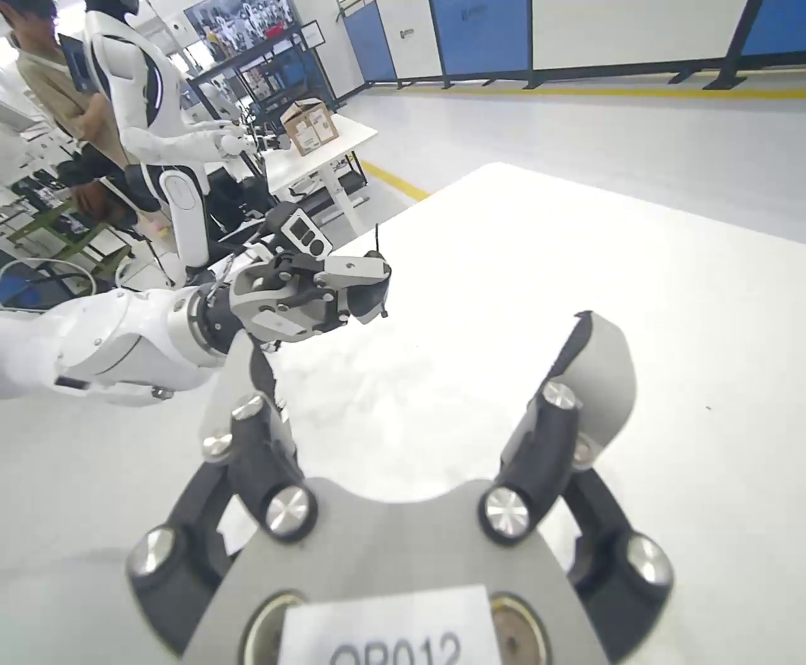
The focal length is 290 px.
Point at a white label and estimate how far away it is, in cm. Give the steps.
Pixel: (446, 626)
Edge pixels: (284, 625), (492, 625)
Span in the image = 492 - 284 = 208 px
Actual span: about 3.3 cm
Distance = focal length * actual span / span in the image = 290 * 3.3 / 208 = 4.6 cm
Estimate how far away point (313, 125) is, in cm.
134.9
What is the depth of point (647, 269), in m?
0.337
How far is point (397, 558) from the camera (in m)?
0.052
